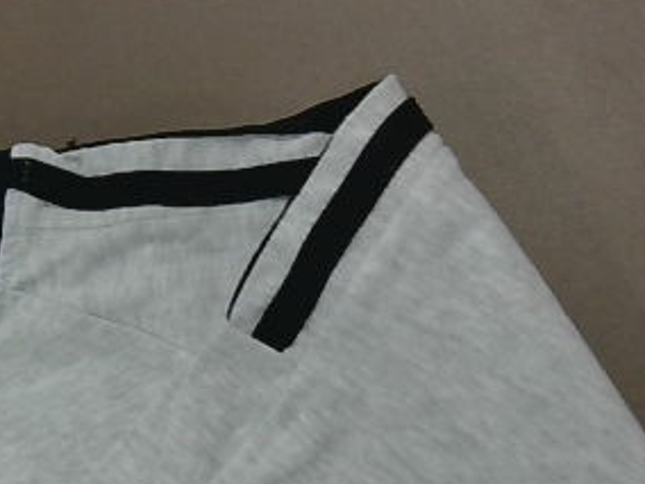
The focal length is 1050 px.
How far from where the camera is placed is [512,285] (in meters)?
0.284

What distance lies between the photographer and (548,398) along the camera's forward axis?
0.905 ft

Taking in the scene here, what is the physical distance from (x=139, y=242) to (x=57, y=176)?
0.123ft

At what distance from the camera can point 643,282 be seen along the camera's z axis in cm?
29.6

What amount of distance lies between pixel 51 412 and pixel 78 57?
0.412 ft

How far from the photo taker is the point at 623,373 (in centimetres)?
29.0

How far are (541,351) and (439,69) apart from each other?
0.101m

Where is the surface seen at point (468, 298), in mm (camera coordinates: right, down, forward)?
(40, 15, 286)

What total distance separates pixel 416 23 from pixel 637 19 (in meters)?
0.066

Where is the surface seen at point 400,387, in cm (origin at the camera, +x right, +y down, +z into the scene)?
(2.2, 4.0, 28.9)

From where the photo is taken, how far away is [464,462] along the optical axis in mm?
282

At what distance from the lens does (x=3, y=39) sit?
0.380 meters

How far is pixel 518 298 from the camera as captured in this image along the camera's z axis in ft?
0.927

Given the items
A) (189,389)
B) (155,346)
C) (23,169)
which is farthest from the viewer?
(23,169)

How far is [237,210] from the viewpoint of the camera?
0.329 meters

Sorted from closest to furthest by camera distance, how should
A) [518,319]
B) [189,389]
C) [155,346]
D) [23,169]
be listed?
[518,319], [189,389], [155,346], [23,169]

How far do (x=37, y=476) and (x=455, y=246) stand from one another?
0.149 meters

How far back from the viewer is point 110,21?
0.370 meters

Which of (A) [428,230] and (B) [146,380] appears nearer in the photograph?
(A) [428,230]

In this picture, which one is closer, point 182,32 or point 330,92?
point 330,92

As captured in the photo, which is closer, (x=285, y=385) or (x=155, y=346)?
(x=285, y=385)

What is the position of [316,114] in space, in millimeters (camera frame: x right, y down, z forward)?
(-2, -40, 335)

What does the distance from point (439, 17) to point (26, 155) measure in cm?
14.2
